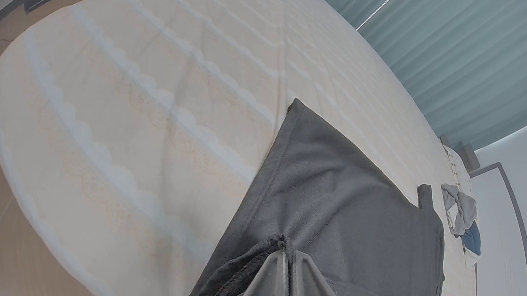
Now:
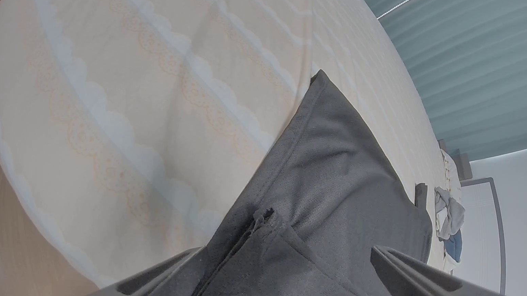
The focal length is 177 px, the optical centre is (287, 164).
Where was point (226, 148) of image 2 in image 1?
[213, 184]
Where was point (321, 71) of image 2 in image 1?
[295, 100]
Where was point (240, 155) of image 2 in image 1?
[227, 188]
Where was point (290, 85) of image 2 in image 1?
[268, 118]
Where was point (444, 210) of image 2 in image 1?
[454, 205]
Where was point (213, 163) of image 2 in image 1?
[203, 198]
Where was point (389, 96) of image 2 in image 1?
[376, 105]
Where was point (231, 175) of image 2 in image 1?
[220, 207]
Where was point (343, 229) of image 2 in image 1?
[337, 243]
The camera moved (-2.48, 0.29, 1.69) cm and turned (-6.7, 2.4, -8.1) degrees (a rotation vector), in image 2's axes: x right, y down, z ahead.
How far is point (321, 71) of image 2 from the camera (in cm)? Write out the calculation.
Match in image 1: (295, 100)
Lens distortion: too large to triangulate
Depth ≈ 19.5 cm
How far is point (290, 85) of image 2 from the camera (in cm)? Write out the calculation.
Match in image 1: (268, 118)
Lens distortion: small
Without the rotation = (268, 118) rotated by (6.7, -2.4, 8.1) degrees = (268, 92)
Parallax in x = 268 − 290 = -22 px
Pixels from centre = 268 − 287 = -19 px
Depth = (focal length × move right − pixels from centre × move ahead) ÷ parallax = (177 × (-2.48) − (-19) × 1.69) ÷ (-22) = (-438.96 − (-32.11)) ÷ (-22) = -406.85 ÷ (-22) = 18.5 cm
